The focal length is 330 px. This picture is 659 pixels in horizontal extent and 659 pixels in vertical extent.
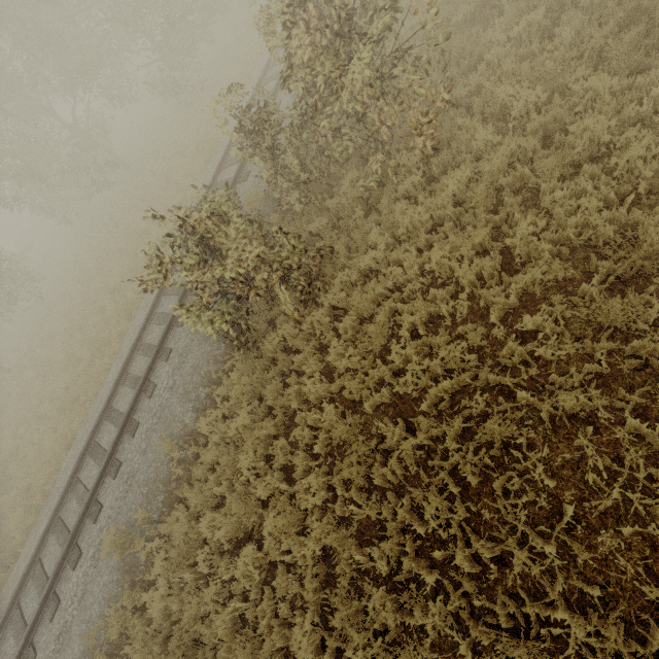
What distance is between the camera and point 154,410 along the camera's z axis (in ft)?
28.2

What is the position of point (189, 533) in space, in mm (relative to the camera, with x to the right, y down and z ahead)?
(-2797, 4097, 6605)

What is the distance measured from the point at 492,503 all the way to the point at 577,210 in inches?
175

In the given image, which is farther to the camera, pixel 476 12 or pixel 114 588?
pixel 476 12

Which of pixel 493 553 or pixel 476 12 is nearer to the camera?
pixel 493 553

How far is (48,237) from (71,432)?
27218mm

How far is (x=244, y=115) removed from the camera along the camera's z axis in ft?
25.1

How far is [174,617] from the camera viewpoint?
6.11 metres

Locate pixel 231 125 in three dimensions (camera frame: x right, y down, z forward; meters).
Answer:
(-4.20, -8.73, 14.08)

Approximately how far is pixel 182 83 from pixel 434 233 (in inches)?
745

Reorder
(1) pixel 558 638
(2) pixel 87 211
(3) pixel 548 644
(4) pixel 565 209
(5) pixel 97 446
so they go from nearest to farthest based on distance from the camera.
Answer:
1. (3) pixel 548 644
2. (1) pixel 558 638
3. (4) pixel 565 209
4. (5) pixel 97 446
5. (2) pixel 87 211

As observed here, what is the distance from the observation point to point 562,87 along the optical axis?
5965 millimetres

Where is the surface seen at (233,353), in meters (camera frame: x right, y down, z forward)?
(-2.30, 0.58, 7.88)

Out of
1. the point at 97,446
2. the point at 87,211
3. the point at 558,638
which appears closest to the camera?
the point at 558,638

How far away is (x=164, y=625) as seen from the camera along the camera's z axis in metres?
6.23

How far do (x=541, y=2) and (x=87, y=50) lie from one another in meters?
20.3

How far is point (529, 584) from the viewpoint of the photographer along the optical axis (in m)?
3.84

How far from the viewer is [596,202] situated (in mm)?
4668

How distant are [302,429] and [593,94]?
302 inches

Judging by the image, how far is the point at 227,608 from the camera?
5824mm

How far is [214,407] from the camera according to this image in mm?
8094

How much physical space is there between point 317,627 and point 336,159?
9.29 m
